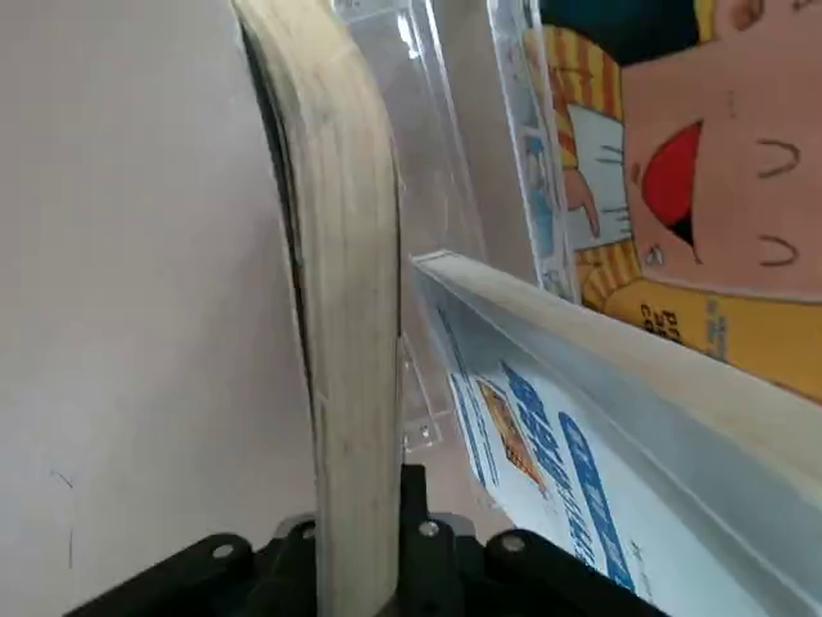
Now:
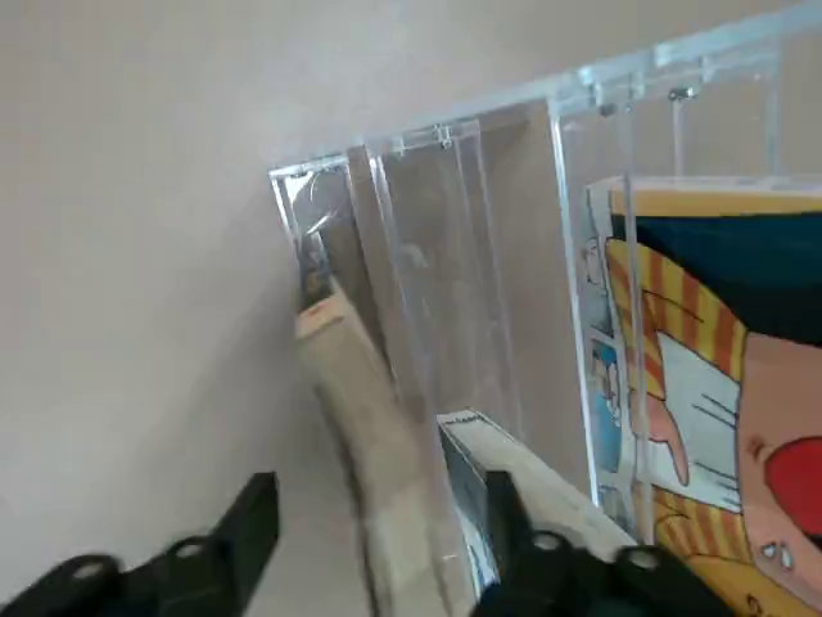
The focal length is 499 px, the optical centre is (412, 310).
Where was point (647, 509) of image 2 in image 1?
[575, 276]
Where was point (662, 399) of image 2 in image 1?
[575, 166]
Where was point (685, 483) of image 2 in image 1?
[597, 235]
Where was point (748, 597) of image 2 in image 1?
[641, 307]
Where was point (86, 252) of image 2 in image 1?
[75, 144]
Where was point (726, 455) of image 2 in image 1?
[619, 191]
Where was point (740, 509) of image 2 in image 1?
[631, 233]
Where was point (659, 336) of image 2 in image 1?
[568, 108]
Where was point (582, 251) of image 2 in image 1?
[508, 53]
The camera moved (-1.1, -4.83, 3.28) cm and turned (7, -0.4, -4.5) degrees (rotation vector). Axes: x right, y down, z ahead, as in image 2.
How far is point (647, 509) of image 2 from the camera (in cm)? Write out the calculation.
In image 1: (575, 276)
Lens distortion: small
Without the rotation = (575, 276) rotated by (-7, 0.4, 4.5) degrees = (579, 350)
Shift in y = 350 - 509 = -159 px
Pixels from centre = 350 - 310 = 40 px
Depth = (focal length × move down - pixels from centre × move ahead) / shift = (499 × (-4.83) - 40 × 3.28) / (-159) = (-2410.17 - 131.2) / (-159) = -2541.37 / (-159) = 16.0 cm
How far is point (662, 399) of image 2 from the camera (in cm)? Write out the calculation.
In image 1: (575, 166)
Lens distortion: small
Without the rotation = (575, 166) rotated by (-7, 0.4, 4.5) degrees = (583, 243)
Shift in y = 243 - 399 = -156 px
Pixels from centre = 243 - 310 = -67 px
Depth = (focal length × move down - pixels from centre × move ahead) / shift = (499 × (-4.83) - (-67) × 3.28) / (-156) = (-2410.17 - (-219.76)) / (-156) = -2190.41 / (-156) = 14.0 cm
